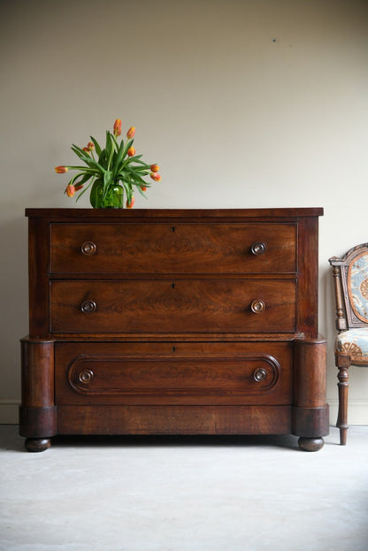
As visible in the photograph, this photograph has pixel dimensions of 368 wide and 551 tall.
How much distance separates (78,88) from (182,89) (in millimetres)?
561

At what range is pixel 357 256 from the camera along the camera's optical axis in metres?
3.05

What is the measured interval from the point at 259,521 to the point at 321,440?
827 millimetres

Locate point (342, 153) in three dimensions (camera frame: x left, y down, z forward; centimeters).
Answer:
(-86, -66, 316)

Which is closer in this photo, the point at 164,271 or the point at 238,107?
the point at 164,271

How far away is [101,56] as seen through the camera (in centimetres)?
314

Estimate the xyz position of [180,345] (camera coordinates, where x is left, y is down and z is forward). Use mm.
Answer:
(14, 308, 2578)

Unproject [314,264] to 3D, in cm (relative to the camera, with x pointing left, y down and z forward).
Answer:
(-57, -5, 257)

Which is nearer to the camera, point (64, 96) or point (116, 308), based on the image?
point (116, 308)

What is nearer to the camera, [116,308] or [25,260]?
[116,308]

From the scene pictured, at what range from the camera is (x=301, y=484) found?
2.17 m

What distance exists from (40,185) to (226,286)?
1.24 metres

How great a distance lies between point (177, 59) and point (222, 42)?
258 mm

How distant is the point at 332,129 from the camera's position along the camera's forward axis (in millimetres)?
3154

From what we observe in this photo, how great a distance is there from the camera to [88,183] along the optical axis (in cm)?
313

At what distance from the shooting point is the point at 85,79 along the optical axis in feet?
10.3

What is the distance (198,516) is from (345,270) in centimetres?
162

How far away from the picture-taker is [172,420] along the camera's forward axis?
2557 mm

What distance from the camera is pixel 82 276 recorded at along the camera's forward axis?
2.57 meters

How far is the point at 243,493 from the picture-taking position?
2068 millimetres

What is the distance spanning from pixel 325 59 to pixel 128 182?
1320 mm
